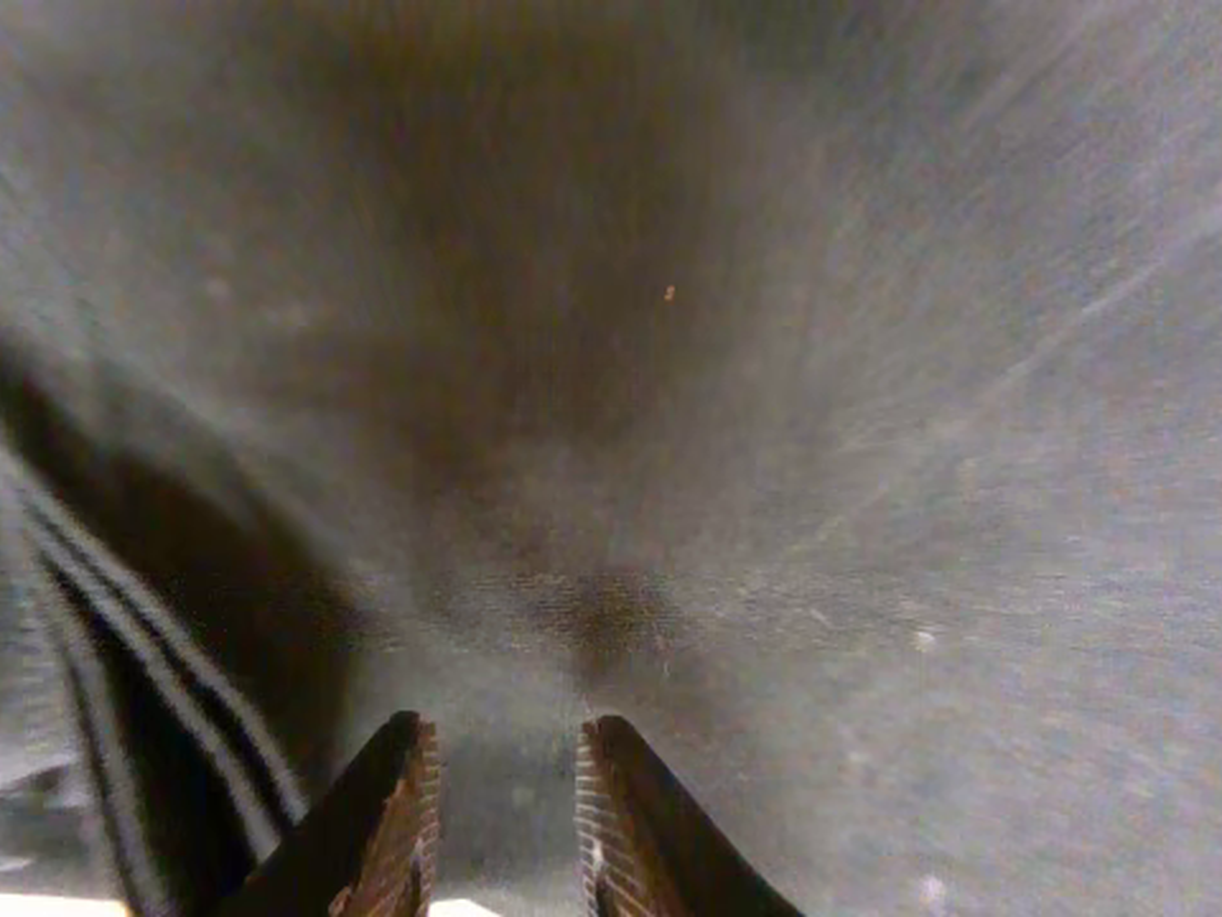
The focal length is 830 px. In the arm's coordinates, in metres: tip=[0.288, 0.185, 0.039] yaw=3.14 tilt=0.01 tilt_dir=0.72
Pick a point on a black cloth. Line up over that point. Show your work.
Black cloth: at (515, 368)
Going straight down, the gripper lands at: (505, 634)
Offset right in the image ≈ 0.001 m
Offset up in the image ≈ 0.039 m
Image right, in the arm's axes = (cos(yaw), sin(yaw)) = (cos(3.14), sin(3.14)) = (-1.000, 0.002)
Image up, in the arm's axes = (-sin(yaw), cos(yaw)) = (-0.002, -1.000)
Move = offset right * image right + offset up * image up = 0.001 * (-1.000, 0.002) + 0.039 * (-0.002, -1.000) = (-0.001, -0.039) m
New position = tip + move = (0.288, 0.185) + (-0.001, -0.039) = (0.287, 0.146) m
Distance to move = sqrt((-0.001)^2 + (-0.039)^2) = 0.039 m
Lined up already (within 0.02 m)? 0.039 >= 0.02, so no
